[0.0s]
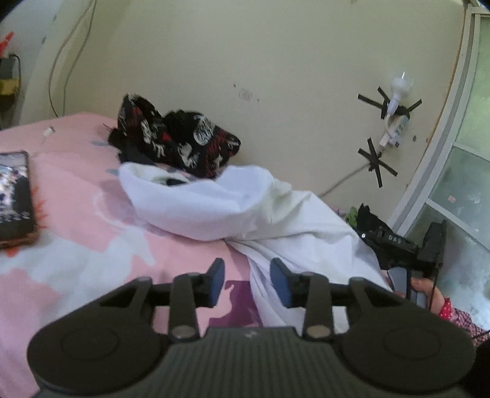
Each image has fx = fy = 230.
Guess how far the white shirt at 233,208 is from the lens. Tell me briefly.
221 mm or so.

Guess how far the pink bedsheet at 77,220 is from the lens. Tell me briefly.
Its depth is about 177 mm.

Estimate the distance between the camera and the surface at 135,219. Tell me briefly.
It's roughly 230 mm from the lens.

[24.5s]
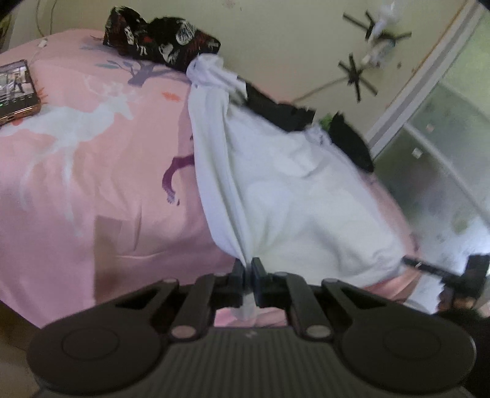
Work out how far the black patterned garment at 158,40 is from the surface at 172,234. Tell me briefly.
About 472 mm, straight-line.

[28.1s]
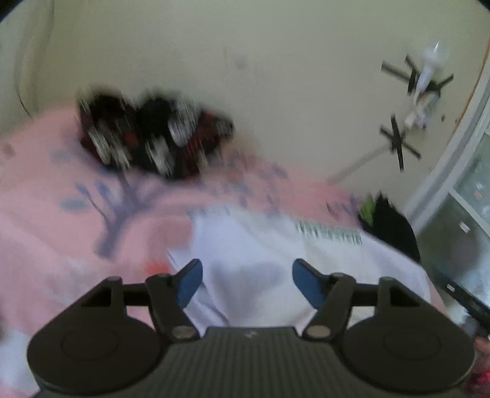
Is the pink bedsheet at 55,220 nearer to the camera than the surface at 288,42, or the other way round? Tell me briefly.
The pink bedsheet at 55,220, it seems.

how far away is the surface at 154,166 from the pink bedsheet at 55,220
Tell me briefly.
183 mm

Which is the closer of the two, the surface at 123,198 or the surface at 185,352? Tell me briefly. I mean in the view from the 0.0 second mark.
The closer one is the surface at 185,352.

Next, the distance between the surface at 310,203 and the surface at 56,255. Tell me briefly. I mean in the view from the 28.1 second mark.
The distance is about 503 mm.

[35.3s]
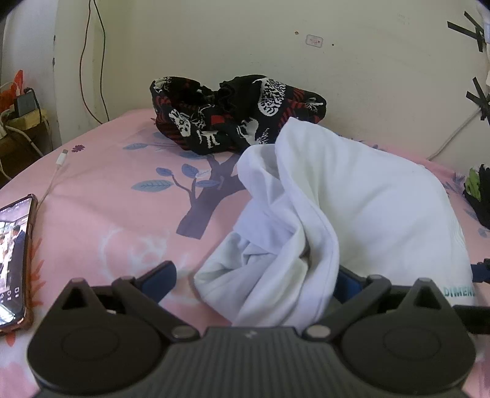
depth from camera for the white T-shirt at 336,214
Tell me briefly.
Its depth is about 154 mm.

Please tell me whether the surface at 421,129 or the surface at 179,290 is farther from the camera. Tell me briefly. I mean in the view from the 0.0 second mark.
The surface at 421,129 is more distant.

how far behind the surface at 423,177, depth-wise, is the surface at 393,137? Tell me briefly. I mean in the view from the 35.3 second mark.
309 mm.

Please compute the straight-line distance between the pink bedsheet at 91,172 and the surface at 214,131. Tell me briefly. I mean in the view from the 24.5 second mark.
151 mm or so.

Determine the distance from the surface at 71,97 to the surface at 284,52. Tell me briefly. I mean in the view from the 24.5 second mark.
Somewhere around 647 mm.

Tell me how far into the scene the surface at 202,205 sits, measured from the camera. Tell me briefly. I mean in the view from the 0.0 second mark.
About 221 mm from the camera.

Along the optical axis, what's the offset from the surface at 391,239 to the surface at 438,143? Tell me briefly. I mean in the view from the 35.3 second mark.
Approximately 290 mm.

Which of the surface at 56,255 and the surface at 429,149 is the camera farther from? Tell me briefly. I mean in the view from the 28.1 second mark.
The surface at 429,149 lies farther out.

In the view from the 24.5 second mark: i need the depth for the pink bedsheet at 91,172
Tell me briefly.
About 144 mm.

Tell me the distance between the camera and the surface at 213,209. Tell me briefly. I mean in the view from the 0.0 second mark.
Roughly 222 mm from the viewpoint.

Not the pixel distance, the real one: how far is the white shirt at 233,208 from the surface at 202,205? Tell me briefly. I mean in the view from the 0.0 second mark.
Straight line: 30 mm.

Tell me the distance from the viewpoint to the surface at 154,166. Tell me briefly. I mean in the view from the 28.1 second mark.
The depth is 341 mm.

